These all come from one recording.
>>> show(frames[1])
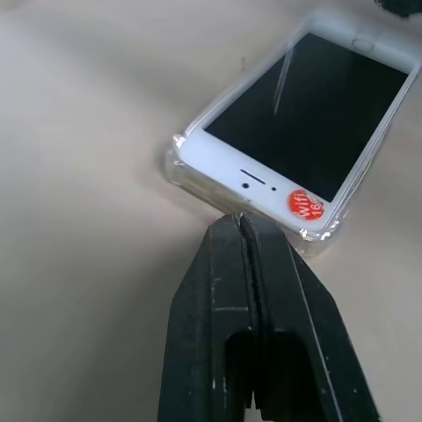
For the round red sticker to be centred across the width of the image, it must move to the left.
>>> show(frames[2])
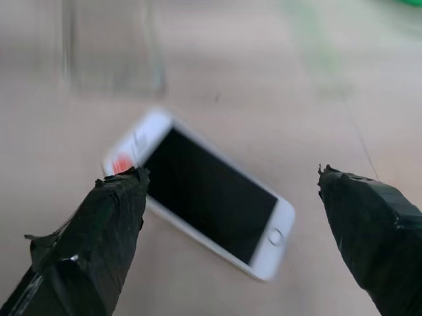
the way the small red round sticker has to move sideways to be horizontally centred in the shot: right.
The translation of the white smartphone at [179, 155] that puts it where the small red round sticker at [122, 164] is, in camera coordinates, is 32 mm to the left, 5 mm down and 11 mm back.
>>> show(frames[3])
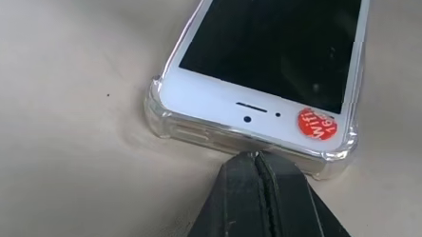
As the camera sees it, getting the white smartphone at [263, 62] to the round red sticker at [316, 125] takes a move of 14 mm to the right, 20 mm down and 11 mm back.
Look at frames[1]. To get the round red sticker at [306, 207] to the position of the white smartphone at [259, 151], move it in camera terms 13 mm to the left, 19 mm up and 11 mm forward.
